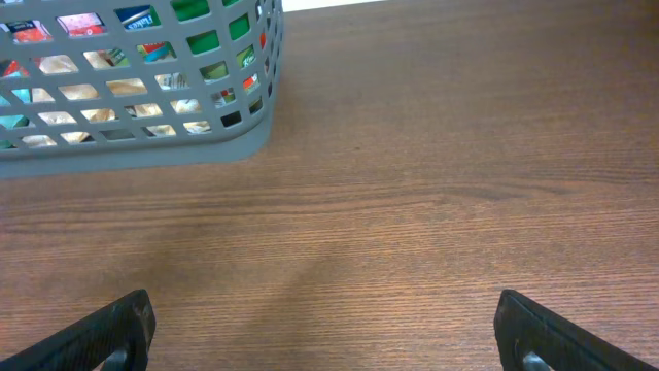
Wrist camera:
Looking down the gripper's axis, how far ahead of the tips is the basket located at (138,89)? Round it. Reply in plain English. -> Measured along the approach axis, the fingertips are short of the basket located at (138,89) by 7 inches.
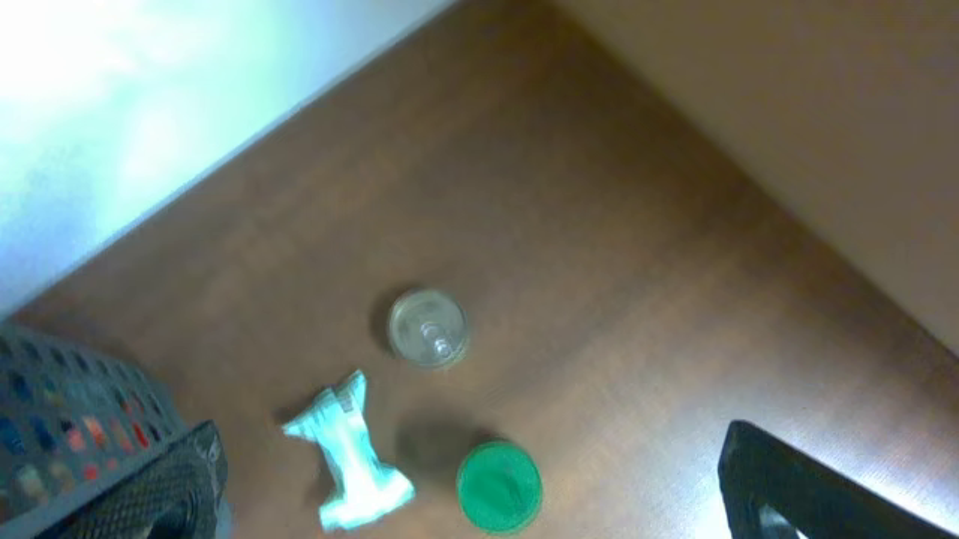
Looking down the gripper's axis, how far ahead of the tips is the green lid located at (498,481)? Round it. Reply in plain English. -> Measured along the approach axis, the fingertips are short of the green lid located at (498,481) by 8 inches.
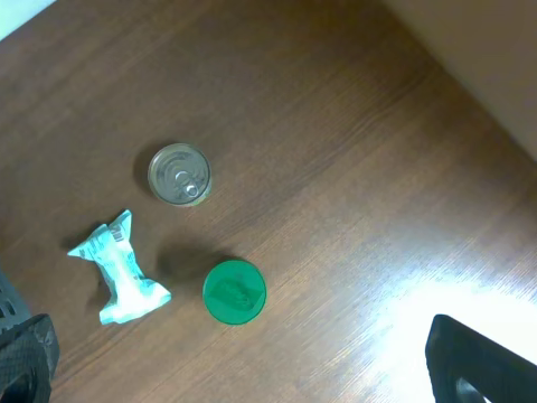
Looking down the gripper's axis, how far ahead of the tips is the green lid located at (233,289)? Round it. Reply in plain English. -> Measured along the approach axis, the fingertips are short of the green lid located at (233,289) by 9 inches.
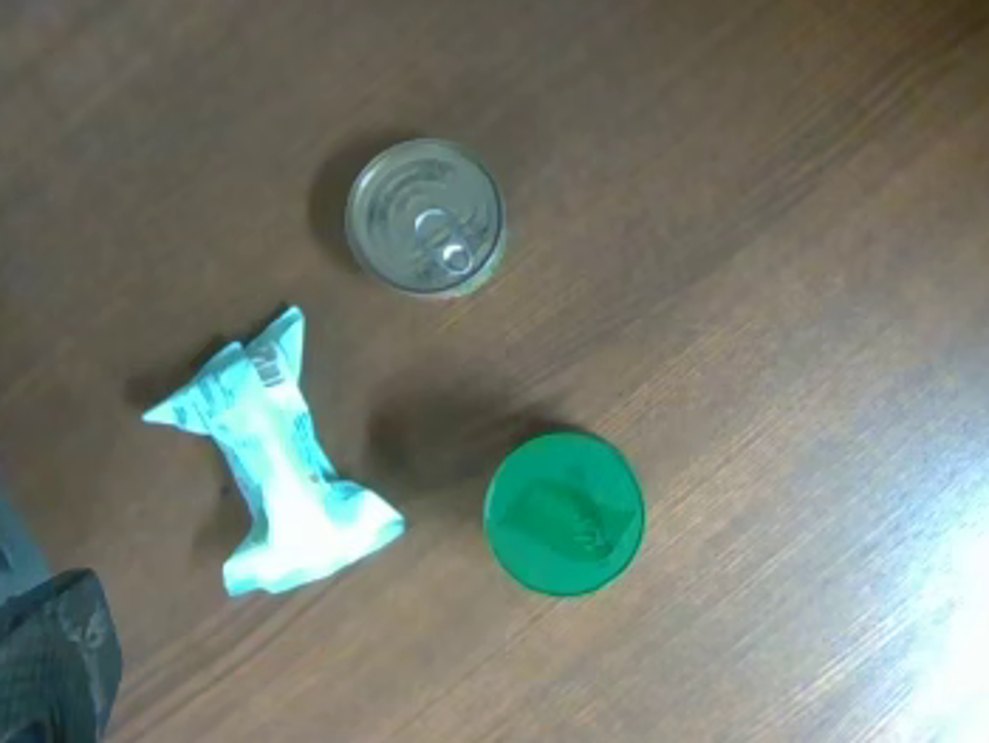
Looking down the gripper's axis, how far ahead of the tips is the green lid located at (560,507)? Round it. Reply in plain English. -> Measured along the approach axis, the fingertips are short of the green lid located at (560,507) by 9 inches.
